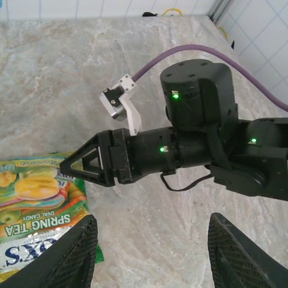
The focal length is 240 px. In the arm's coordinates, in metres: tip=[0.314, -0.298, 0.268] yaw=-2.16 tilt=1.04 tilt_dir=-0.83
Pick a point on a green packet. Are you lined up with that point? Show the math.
Green packet: at (24, 222)
Going straight down, the gripper lands at: (79, 261)
Error right in the picture: about -0.073 m
Error up in the picture: about 0.039 m
Picture right, in the arm's axes = (cos(yaw), sin(yaw)) = (cos(-2.16), sin(-2.16)) = (-0.556, -0.831)
Picture up, in the arm's axes = (-sin(yaw), cos(yaw)) = (0.831, -0.556)
Move = error right * picture right + error up * picture up = -0.073 * (-0.556, -0.831) + 0.039 * (0.831, -0.556) = (0.073, 0.039) m
Goal = tip + move = (0.314, -0.298) + (0.073, 0.039) = (0.387, -0.259) m
Length of the move = sqrt(0.073^2 + 0.039^2) = 0.083 m
Lined up (within 0.02 m)? 0.083 >= 0.02, so no
